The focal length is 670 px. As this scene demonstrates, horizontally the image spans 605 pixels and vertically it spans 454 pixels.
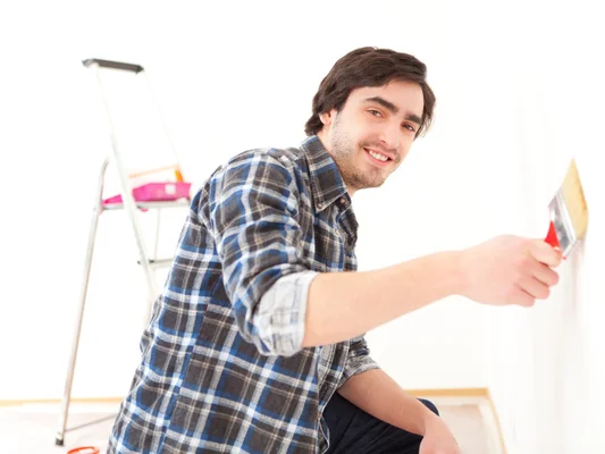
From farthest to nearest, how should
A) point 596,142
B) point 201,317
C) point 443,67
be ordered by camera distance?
point 443,67, point 201,317, point 596,142

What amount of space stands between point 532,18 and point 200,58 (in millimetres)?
1738

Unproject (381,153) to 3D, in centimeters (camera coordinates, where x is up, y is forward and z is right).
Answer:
(14, 131, 16)

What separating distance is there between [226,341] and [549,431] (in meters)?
0.59

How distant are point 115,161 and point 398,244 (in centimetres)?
113

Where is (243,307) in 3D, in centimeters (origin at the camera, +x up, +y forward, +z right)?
(-10, 84, -7)

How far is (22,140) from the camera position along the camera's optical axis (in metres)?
2.78

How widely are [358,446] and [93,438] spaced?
1.39 m

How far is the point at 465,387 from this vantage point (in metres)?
2.65

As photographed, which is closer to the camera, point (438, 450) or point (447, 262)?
point (447, 262)

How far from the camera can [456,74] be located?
8.34 ft

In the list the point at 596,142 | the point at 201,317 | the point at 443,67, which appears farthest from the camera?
the point at 443,67

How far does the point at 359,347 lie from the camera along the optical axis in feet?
4.96

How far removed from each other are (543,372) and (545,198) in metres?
0.34

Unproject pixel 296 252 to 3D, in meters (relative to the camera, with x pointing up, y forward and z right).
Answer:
(-0.03, 0.86, -0.01)

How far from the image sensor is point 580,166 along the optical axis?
805mm

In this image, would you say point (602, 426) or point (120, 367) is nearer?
point (602, 426)

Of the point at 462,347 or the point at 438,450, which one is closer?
the point at 438,450

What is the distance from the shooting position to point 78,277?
9.20 feet

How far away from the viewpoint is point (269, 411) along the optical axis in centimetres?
108

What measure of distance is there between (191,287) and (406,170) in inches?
65.0

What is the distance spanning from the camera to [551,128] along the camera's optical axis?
104cm

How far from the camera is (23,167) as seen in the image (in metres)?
2.78
